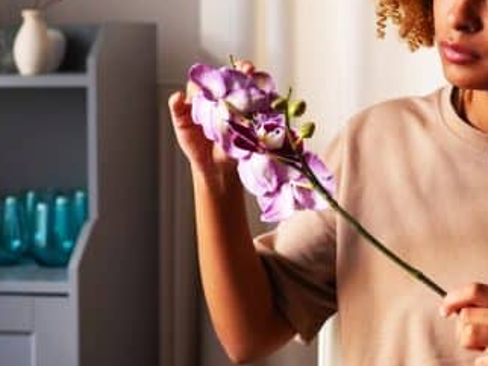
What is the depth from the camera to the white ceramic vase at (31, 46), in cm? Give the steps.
Edges: (31, 8), (31, 75)
Real size across the line of sight ≈ 13.6 cm
Size in the image = 75 - 8 = 67 px
Focal length ≈ 1500 px
Depth = focal length · real size / size in the image = 1500 · 13.6 / 67 = 304.5 cm
